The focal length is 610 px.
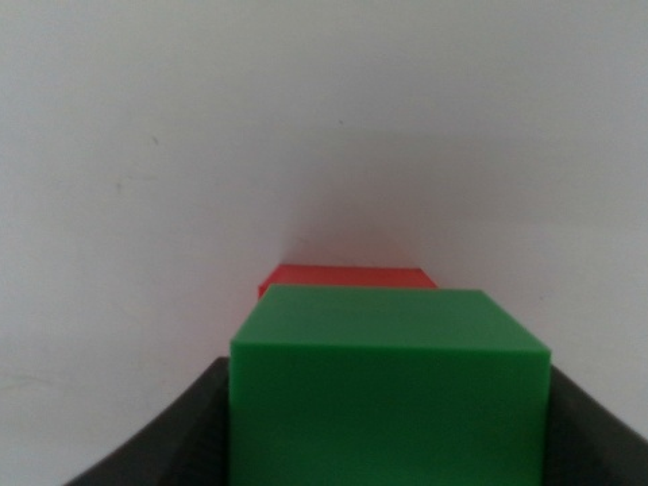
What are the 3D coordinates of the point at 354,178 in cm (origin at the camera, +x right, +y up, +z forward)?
(1.0, 2.1, 20.1)

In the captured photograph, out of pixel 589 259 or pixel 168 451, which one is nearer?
pixel 168 451

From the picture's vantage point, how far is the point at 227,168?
20.0 cm

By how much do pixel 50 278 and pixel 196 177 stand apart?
5.8 cm

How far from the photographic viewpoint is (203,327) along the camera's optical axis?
20.3cm

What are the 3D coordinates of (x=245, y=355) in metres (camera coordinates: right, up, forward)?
(-0.013, -0.018, 0.097)

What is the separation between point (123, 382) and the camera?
0.204 meters

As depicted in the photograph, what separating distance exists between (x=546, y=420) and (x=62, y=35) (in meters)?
0.182

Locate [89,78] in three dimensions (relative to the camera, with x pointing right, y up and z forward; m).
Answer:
(-0.075, 0.053, 0.198)

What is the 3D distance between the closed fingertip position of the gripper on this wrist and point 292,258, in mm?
90

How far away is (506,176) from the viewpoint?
0.660ft

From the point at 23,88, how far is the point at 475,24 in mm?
147

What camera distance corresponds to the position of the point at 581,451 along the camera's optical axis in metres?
0.088

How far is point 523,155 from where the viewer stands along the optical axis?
20.1 cm

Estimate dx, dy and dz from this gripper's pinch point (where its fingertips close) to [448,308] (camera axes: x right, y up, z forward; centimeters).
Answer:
(1.5, 2.0, 0.3)

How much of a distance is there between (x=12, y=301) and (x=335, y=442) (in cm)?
14.7

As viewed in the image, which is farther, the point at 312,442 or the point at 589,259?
the point at 589,259

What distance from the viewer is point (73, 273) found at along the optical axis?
202 mm

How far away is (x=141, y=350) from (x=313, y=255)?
6.5 cm

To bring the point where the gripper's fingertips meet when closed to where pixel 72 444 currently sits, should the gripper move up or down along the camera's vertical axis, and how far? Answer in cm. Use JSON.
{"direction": "down", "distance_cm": 3.4}

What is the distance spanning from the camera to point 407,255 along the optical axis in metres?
0.202

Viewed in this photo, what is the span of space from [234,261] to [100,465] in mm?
123

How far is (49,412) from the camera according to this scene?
8.04 inches

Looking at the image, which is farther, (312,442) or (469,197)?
(469,197)

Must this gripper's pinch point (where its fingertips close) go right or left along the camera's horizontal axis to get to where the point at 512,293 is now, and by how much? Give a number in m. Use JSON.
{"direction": "right", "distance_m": 0.053}
